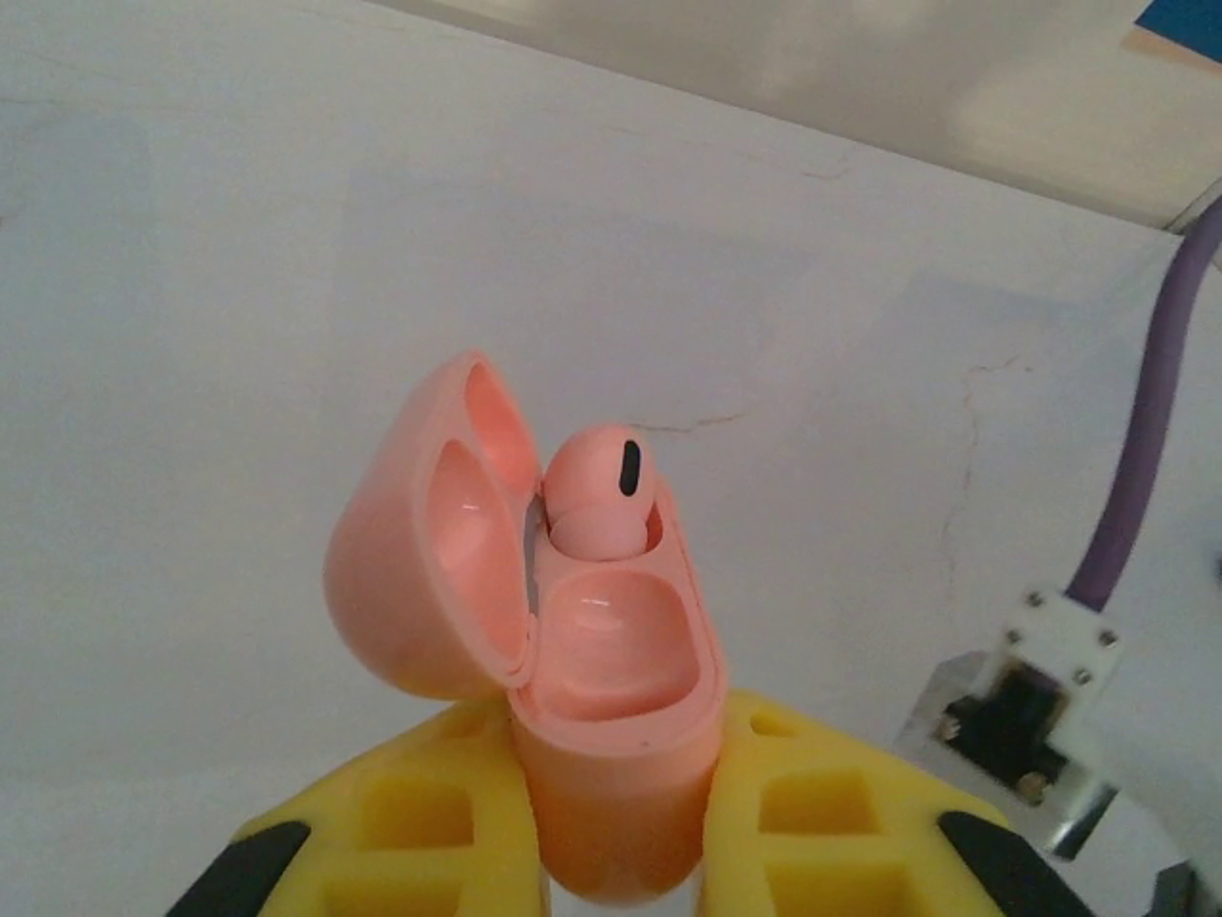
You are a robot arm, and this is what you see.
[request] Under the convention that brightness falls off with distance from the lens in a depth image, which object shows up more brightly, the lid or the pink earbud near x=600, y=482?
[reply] the lid
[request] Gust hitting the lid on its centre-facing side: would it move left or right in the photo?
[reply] left
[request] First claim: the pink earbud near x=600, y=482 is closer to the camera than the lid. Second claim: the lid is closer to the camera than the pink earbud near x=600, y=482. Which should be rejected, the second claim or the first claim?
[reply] the first claim
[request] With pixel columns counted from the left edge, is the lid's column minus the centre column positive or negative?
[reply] negative
